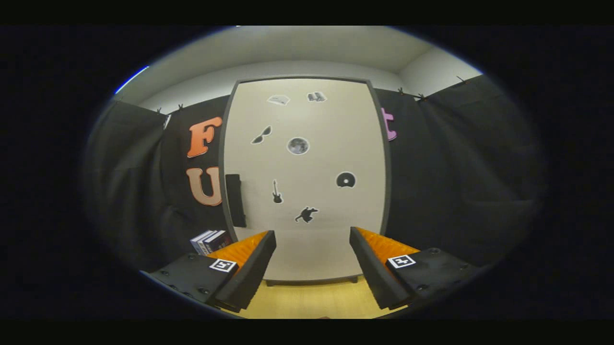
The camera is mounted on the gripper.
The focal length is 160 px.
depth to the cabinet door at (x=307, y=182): 0.33 m
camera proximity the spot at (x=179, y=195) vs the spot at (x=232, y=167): the spot at (x=232, y=167)
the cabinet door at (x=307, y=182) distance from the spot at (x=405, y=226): 0.83 m
